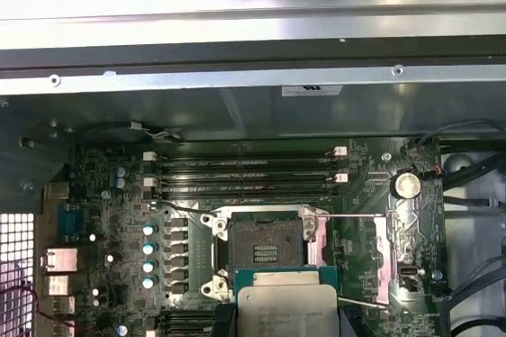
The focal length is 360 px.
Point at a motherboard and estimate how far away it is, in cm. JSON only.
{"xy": [160, 222], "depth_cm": 28.7}
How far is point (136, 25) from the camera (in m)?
0.32
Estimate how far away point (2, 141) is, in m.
0.19
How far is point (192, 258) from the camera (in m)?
0.28
